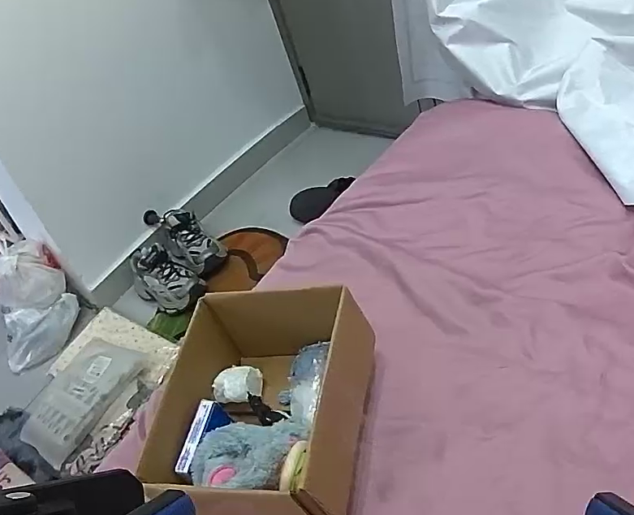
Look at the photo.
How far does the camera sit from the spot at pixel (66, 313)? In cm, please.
151.2 centimeters
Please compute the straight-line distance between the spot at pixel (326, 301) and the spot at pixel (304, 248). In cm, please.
20.3 centimeters
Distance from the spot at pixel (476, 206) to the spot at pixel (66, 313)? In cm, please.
119.7 centimeters
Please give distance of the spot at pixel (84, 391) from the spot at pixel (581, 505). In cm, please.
114.1 centimeters
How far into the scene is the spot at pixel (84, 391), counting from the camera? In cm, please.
127.0 centimeters
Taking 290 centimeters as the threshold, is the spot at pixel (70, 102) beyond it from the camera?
no
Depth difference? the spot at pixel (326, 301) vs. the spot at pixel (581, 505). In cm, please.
15.1 centimeters
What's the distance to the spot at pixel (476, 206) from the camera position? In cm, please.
69.8 centimeters
